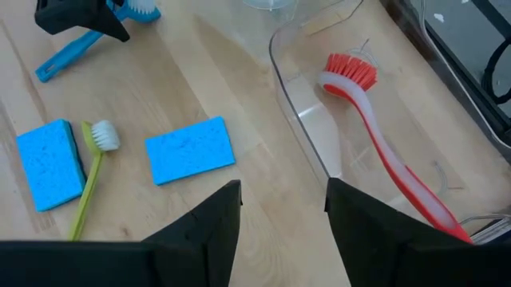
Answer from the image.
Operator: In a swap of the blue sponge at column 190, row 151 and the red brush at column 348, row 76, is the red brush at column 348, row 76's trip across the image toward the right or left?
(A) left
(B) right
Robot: A
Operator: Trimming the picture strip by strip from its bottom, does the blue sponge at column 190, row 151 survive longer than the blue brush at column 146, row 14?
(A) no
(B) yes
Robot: A
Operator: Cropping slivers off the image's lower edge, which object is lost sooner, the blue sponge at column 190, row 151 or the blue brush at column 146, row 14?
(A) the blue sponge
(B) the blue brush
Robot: A
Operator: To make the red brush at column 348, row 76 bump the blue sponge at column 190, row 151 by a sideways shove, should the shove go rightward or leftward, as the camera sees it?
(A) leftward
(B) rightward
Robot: A
